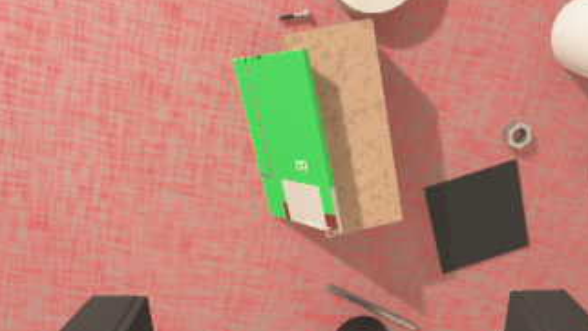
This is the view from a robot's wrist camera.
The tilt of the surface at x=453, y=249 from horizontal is 0 deg.
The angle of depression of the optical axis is 76 deg.
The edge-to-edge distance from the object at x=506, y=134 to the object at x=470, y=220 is 0.9 cm.
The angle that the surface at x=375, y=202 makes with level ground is 0 deg.
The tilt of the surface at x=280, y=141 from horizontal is 60 deg.
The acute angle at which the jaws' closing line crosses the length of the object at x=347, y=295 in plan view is 32 deg.
